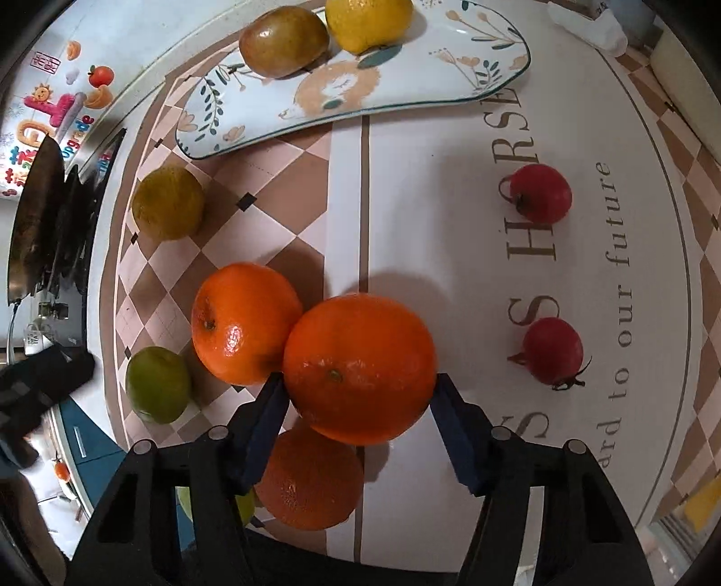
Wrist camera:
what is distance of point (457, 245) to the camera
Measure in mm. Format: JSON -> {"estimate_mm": 131}
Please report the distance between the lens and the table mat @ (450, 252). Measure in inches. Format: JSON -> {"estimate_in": 5.2}
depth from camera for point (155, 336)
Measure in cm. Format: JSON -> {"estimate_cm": 19.5}
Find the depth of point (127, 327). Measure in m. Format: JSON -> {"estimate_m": 0.212}
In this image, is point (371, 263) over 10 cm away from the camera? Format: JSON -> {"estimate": true}
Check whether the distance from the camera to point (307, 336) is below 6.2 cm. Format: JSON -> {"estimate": false}
